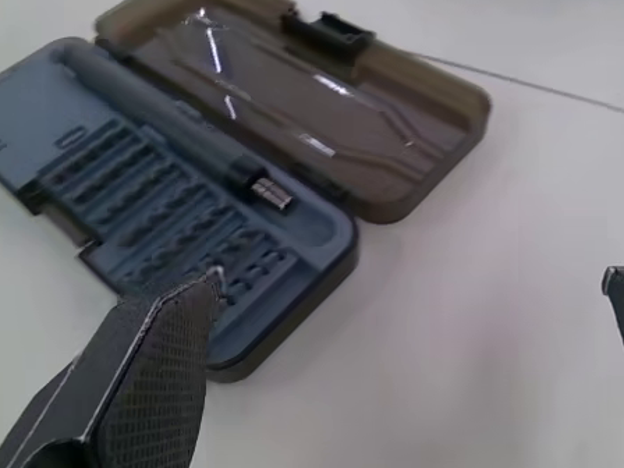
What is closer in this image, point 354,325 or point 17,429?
point 17,429

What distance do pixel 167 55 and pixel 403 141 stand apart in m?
0.132

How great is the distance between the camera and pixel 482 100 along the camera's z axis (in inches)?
8.99

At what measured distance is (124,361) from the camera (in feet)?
0.215

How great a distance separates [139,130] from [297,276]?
3.77 inches

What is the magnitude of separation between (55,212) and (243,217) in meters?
0.083

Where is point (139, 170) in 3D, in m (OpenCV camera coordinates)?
(-0.067, -0.024, 0.217)

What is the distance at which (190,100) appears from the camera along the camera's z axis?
10.51 inches

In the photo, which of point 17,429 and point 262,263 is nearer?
point 17,429

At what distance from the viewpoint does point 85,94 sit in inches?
9.78

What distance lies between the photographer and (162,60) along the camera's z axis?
0.919ft

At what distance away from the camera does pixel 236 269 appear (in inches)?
7.39

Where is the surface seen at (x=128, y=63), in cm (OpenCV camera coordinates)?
(-9.1, -8.5, 27.9)

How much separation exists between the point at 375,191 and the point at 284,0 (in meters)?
0.125

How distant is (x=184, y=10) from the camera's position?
29.9cm

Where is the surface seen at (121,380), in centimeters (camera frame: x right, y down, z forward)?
(-2.2, 1.7, 6.3)

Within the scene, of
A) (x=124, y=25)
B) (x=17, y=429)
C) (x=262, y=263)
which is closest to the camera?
(x=17, y=429)

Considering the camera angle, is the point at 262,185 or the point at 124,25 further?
the point at 124,25

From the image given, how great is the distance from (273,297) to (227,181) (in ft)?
0.164

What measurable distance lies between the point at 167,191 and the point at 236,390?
80mm

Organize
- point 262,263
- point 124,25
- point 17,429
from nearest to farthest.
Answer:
1. point 17,429
2. point 262,263
3. point 124,25

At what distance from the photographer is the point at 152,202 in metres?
0.210

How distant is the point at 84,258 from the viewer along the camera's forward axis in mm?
201
